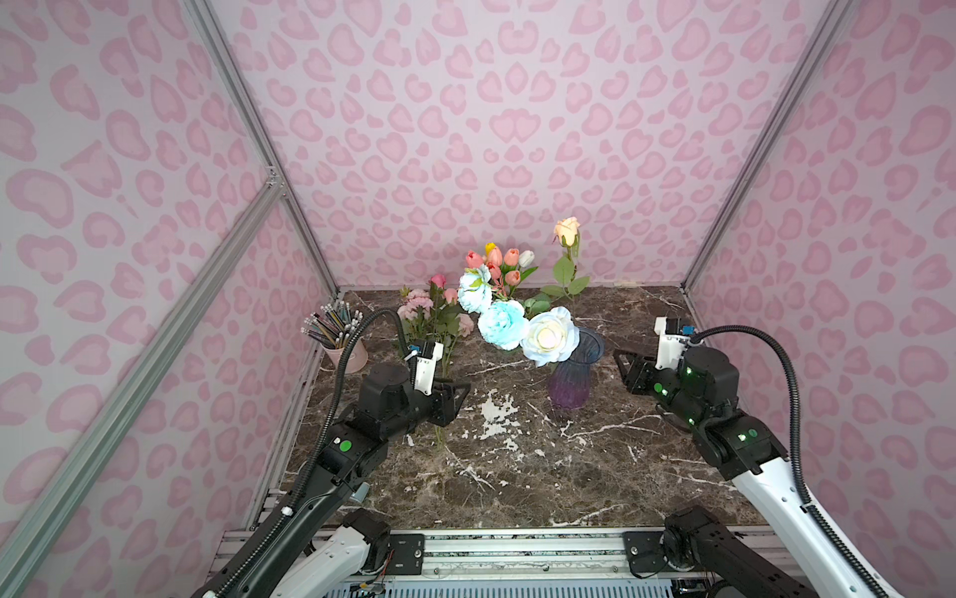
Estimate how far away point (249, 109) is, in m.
0.817
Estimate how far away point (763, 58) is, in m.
0.779
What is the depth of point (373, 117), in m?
0.877
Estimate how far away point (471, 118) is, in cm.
88.4
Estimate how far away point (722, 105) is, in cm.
85.4
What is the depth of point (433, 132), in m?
0.899
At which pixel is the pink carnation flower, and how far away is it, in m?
(419, 298), 1.079 m
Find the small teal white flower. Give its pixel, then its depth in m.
(475, 290), 0.524 m
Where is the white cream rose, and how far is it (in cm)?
(549, 338), 55.3 cm
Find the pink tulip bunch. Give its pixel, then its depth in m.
(507, 270), 0.833 m
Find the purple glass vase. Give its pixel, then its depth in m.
(571, 396), 0.957 m
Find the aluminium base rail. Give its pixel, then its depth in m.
(397, 564), 0.740 m
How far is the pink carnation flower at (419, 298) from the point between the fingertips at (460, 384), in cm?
42.6
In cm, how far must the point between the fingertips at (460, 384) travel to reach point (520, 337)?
21.4
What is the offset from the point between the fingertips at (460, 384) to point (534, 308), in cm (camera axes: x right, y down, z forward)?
12.9, -14.6, -12.0
